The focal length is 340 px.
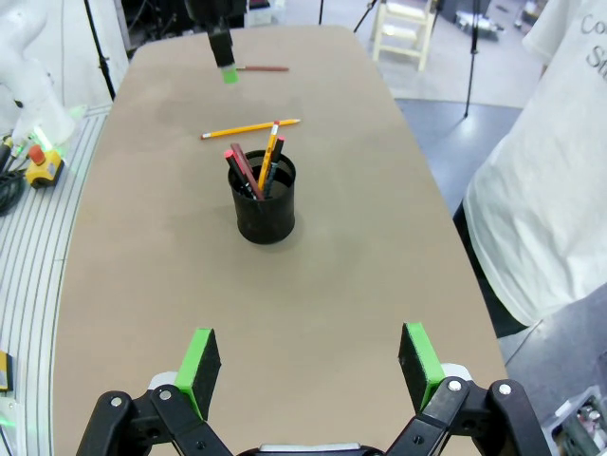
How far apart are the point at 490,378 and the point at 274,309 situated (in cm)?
29.8

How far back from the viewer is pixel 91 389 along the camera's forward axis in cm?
35.0

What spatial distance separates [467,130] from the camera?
6.855 ft

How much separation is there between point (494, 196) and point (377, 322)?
1.068ft

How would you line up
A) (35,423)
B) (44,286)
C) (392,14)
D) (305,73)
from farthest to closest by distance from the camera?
(392,14)
(305,73)
(44,286)
(35,423)

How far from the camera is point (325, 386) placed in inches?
14.77

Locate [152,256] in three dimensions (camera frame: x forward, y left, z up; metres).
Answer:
(0.453, 0.211, -0.023)

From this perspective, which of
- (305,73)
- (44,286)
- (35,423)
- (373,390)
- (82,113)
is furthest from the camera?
(82,113)

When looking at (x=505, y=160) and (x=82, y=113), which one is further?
(x=82, y=113)

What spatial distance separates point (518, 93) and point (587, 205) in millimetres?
2909

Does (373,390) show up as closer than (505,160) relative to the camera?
Yes

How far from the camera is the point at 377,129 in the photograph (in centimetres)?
60.9

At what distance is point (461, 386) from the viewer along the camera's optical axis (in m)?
0.090

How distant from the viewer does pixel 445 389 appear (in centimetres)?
8.9

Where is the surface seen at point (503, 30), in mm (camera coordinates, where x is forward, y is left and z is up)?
(3024, -2359, 2460)

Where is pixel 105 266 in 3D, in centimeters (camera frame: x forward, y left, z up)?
(44.1, 28.4, -3.8)

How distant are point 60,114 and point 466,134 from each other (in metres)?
2.242

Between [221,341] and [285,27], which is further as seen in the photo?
[285,27]

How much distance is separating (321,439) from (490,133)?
2405mm

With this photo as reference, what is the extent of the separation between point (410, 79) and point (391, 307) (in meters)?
2.428

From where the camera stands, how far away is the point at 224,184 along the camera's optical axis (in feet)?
1.720

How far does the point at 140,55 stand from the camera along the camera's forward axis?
75.5 centimetres

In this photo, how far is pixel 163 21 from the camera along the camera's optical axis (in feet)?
7.976
